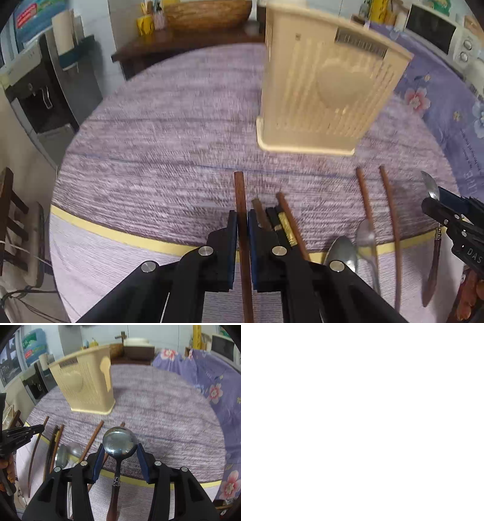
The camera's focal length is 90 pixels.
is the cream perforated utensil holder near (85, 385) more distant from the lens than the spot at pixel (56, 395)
no
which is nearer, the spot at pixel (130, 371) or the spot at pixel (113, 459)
the spot at pixel (113, 459)
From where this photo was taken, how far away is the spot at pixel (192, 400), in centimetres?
approx. 23.1 cm
